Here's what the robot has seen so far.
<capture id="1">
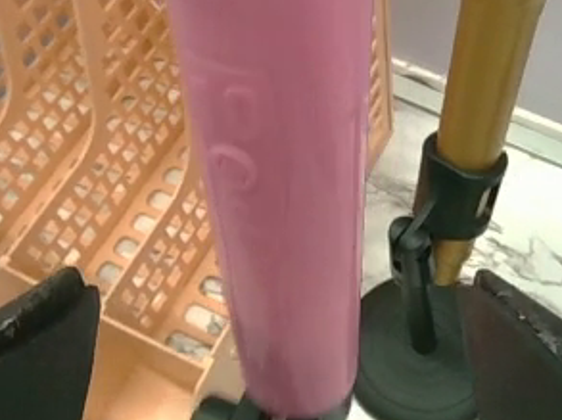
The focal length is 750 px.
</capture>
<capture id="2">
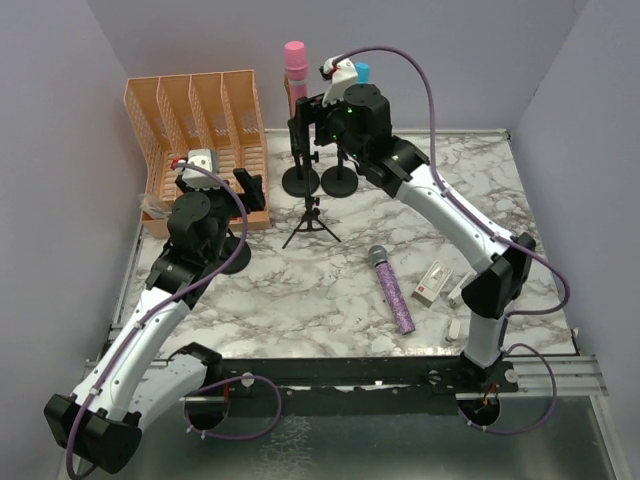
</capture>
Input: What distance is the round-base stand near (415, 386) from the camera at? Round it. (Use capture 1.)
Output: 0.49 m
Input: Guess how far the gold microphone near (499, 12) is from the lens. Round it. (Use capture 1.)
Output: 0.31 m
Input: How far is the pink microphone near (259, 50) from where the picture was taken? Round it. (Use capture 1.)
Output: 0.11 m
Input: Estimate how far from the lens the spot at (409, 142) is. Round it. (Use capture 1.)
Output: 0.61 m
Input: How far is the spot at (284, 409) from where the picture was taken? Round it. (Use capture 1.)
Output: 0.20 m
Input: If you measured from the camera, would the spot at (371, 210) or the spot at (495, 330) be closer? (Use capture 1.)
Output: the spot at (495, 330)
